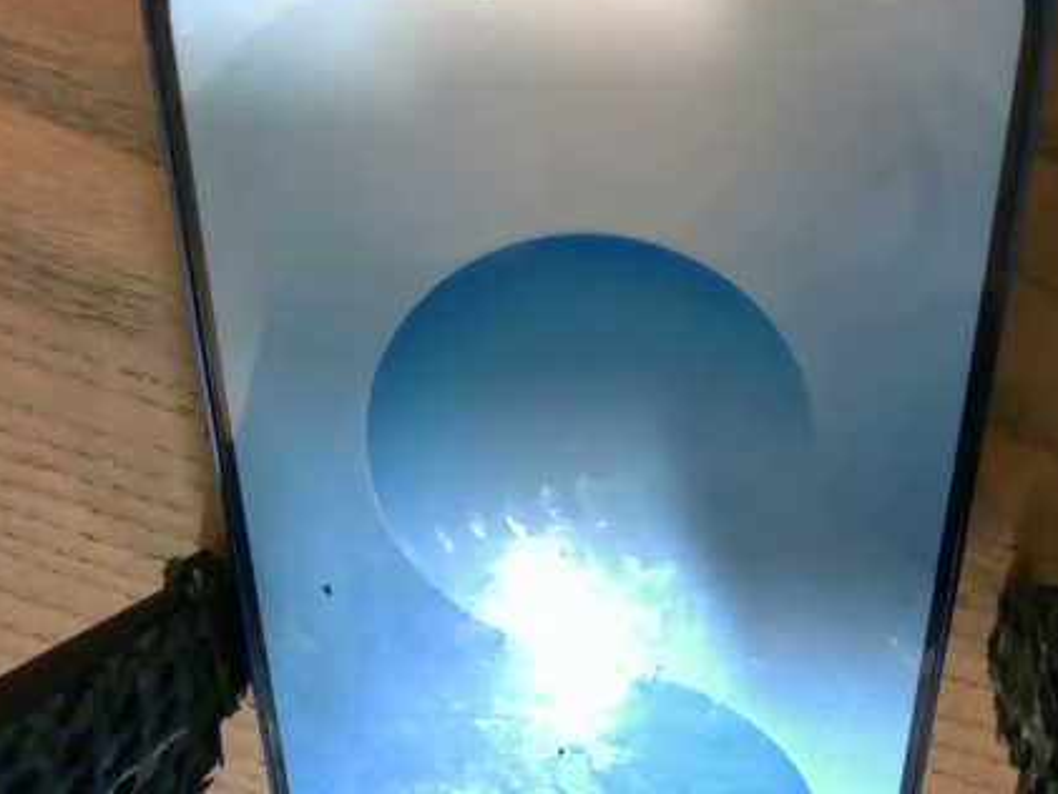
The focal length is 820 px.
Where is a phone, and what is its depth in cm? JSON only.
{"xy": [596, 141], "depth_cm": 7.3}
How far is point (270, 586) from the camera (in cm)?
8.9
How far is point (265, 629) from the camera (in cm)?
9.0
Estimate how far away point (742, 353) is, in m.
0.08
